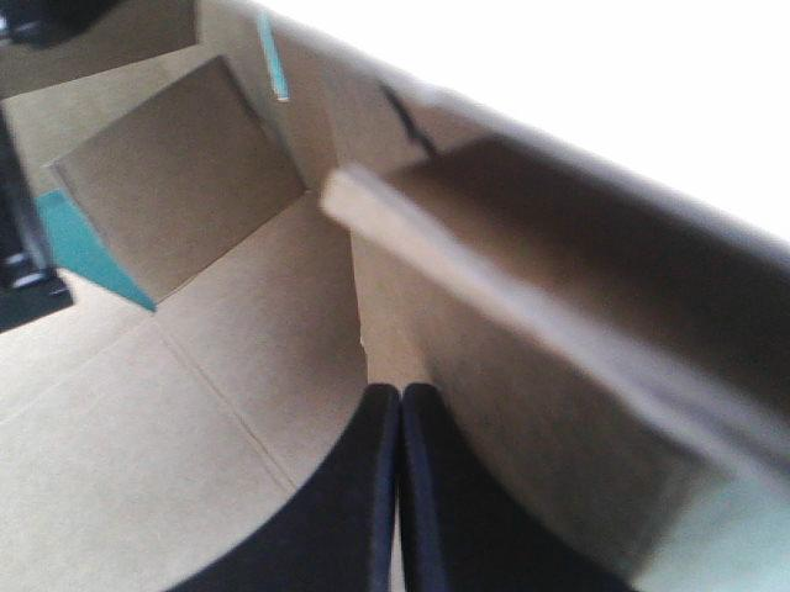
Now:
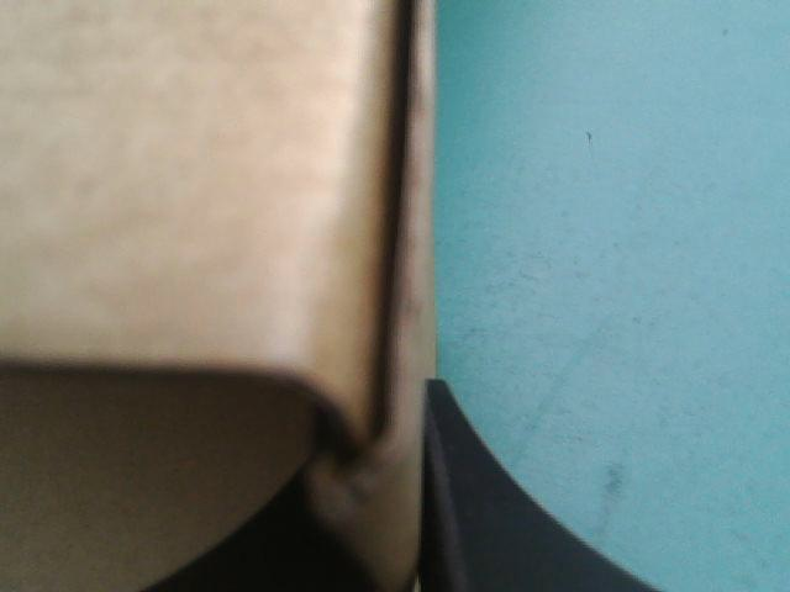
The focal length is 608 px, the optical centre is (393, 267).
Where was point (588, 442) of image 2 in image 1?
out of view
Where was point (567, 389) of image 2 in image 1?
out of view
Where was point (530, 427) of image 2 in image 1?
out of view
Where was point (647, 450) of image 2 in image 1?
out of view
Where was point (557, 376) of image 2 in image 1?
out of view
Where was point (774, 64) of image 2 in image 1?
out of view
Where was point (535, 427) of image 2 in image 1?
out of view
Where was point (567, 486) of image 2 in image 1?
out of view
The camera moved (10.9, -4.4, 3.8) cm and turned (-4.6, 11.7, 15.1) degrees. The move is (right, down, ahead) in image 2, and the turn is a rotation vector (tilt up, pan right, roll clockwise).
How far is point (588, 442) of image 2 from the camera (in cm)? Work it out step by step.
In image 1: out of view, so can't triangulate
Estimated depth ≈ 19.9 cm
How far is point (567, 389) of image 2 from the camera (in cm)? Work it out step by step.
In image 1: out of view, so can't triangulate
Estimated depth ≈ 20.7 cm
